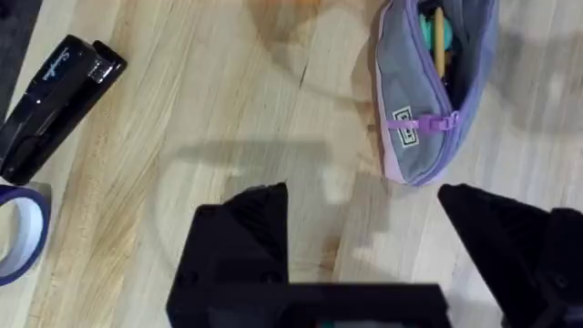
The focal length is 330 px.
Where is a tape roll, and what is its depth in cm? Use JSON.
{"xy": [21, 233], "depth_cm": 36.2}
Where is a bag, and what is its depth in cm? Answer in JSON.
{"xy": [428, 100], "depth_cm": 30.6}
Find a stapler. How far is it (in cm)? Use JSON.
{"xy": [55, 100], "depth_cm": 34.1}
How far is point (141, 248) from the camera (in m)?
0.376
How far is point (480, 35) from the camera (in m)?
0.335
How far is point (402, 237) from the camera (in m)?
0.389
